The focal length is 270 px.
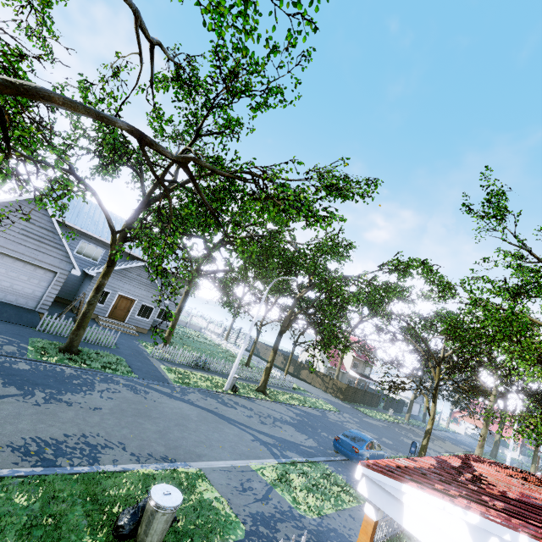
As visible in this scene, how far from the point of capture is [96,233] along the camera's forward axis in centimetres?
2381

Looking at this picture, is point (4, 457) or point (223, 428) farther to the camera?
point (223, 428)

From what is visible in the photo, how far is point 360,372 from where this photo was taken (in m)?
48.7

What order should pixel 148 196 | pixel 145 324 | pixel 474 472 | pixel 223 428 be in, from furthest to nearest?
1. pixel 145 324
2. pixel 148 196
3. pixel 223 428
4. pixel 474 472

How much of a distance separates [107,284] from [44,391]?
14.6m

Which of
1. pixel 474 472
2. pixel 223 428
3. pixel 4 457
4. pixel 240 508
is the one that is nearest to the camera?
pixel 474 472

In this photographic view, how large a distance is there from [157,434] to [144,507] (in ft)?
13.9

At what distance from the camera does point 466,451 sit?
124 ft

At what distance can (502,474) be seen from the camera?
566cm

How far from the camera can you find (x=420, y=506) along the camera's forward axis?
9.73ft

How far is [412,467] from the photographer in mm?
3932

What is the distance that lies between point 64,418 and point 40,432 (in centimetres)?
101

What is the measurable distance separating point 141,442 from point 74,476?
2.54m

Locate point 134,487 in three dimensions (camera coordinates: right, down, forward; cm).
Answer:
(-337, 533, 668)

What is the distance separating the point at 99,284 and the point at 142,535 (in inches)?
454

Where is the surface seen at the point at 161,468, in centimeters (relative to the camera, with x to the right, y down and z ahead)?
(-320, 577, 790)

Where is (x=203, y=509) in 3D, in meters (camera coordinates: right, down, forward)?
(-1.70, 6.02, 6.84)

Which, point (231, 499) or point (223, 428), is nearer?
point (231, 499)

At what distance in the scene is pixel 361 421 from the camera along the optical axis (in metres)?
27.8

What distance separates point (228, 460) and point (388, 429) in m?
26.3

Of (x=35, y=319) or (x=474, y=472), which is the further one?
(x=35, y=319)

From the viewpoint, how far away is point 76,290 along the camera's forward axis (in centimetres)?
2352

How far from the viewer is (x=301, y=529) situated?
24.9ft
